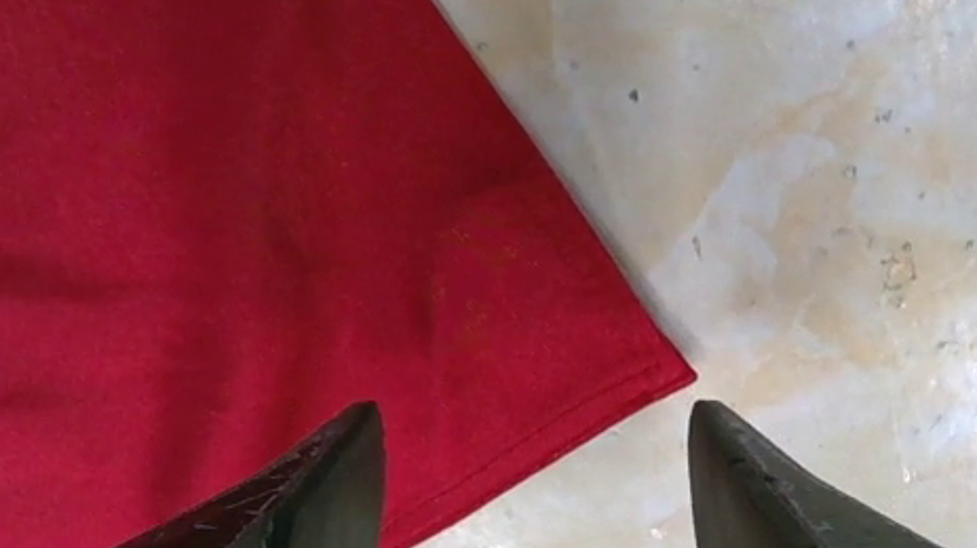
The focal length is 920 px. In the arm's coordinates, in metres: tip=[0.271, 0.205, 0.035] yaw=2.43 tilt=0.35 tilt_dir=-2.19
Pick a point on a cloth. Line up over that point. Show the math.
Cloth: pixel (115, 194)
Going straight down, the gripper lands at: (540, 351)
Error right in the picture ≈ -0.070 m
Error up in the picture ≈ 0.031 m
Picture right, in the arm's axes = (cos(yaw), sin(yaw)) = (cos(2.43), sin(2.43)) = (-0.757, 0.653)
Picture up, in the arm's axes = (-sin(yaw), cos(yaw)) = (-0.653, -0.757)
Move = error right · picture right + error up · picture up = -0.070 · (-0.757, 0.653) + 0.031 · (-0.653, -0.757) = (0.033, -0.069) m
New position = tip + move = (0.271, 0.205) + (0.033, -0.069) = (0.304, 0.136) m
Length of the move = √(0.033² + (-0.069)²) = 0.076 m
Lined up to begin with (within 0.02 m)? 0.076 ≥ 0.02, so no
